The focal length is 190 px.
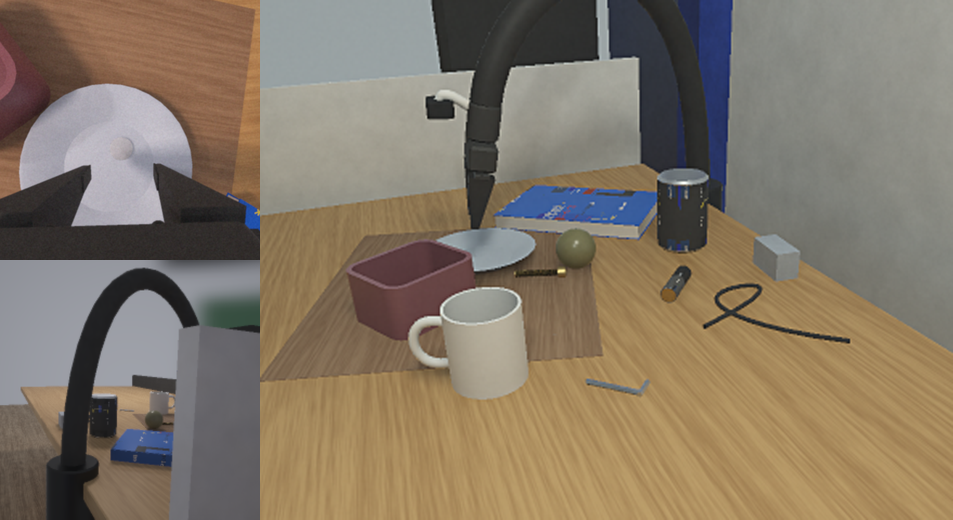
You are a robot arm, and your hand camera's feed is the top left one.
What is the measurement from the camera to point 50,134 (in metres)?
0.193

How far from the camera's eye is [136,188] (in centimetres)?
20.2

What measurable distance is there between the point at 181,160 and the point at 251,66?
0.139 m

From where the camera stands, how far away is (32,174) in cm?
18.8

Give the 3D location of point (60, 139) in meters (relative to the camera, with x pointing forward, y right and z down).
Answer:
(0.197, -0.069, 0.010)

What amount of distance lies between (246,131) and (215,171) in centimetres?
5.8

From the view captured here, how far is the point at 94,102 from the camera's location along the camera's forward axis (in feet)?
0.642

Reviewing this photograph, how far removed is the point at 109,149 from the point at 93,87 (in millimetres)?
63

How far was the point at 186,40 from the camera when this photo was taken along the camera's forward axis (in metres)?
0.217

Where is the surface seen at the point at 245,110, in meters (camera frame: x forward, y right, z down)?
(0.216, 0.131, -0.022)

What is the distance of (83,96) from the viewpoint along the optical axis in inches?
7.56

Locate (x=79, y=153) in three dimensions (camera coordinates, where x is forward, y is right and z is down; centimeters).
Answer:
(20.2, -5.1, 2.4)

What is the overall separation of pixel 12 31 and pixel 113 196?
0.203 meters

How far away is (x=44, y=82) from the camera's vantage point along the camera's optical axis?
0.655 ft

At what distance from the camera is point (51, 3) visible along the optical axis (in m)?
0.213

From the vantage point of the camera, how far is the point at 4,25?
21.0 cm
